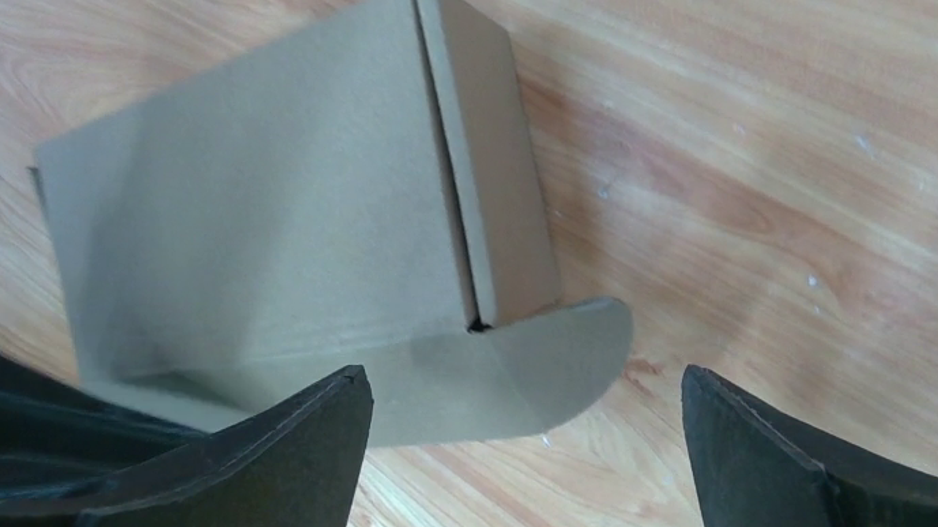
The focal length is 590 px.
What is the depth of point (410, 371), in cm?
16.9
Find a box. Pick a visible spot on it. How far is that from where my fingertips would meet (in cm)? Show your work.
Where the fingertips would meet: at (501, 380), depth ≈ 14.9 cm
Box: at (296, 218), depth ≈ 16.8 cm
Ahead = object depth - fingertip depth = 16.8 - 14.9 = 1.9 cm
Right of the fingertips ≈ -6.0 cm
Down from the fingertips ≈ -4.4 cm
Total distance = √(ahead² + right² + down²) = √(1.9² + (-6.0)² + (-4.4)²) = 7.7 cm
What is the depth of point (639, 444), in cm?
20.4
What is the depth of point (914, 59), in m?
0.152
